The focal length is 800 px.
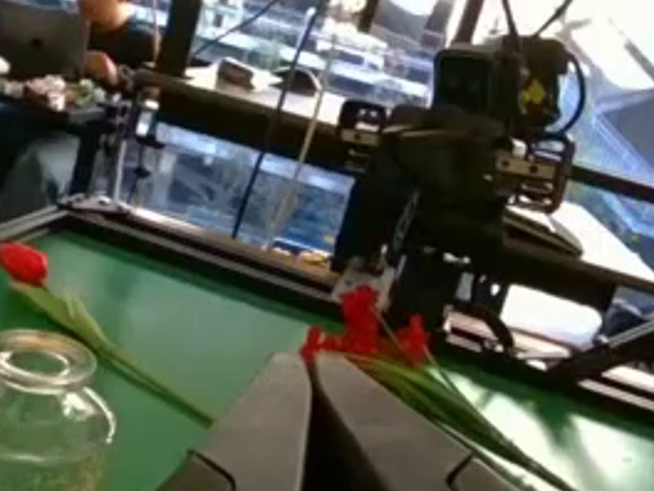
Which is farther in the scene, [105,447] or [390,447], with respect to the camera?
[105,447]

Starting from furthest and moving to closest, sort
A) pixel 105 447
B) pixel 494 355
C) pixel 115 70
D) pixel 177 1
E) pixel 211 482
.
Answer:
pixel 115 70, pixel 177 1, pixel 494 355, pixel 105 447, pixel 211 482

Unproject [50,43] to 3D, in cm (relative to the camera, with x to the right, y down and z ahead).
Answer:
(-87.9, -64.1, 245.9)

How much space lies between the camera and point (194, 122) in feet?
3.87

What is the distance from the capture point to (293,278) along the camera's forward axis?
838mm

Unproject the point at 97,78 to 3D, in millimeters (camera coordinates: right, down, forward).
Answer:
(-749, -544, 2541)

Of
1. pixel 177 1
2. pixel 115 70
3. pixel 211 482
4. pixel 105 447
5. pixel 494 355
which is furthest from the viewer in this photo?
pixel 115 70

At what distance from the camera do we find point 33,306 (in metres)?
0.60

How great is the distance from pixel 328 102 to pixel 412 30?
212.0 centimetres

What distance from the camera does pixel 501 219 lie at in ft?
2.38

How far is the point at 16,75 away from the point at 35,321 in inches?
80.32

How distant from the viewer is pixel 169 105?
1179 millimetres

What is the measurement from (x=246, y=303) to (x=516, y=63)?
1.064ft

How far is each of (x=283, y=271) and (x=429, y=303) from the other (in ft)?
0.53

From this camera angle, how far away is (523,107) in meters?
0.62

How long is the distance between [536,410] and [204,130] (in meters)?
0.66

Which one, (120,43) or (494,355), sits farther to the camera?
(120,43)

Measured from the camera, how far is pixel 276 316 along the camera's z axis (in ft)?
2.46

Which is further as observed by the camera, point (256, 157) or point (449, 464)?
point (256, 157)

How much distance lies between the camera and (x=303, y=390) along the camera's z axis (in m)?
0.09

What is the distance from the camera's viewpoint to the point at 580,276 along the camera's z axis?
3.730 feet

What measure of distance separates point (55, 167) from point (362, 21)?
1.56m

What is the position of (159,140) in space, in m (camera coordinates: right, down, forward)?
(-0.269, -0.167, 1.256)
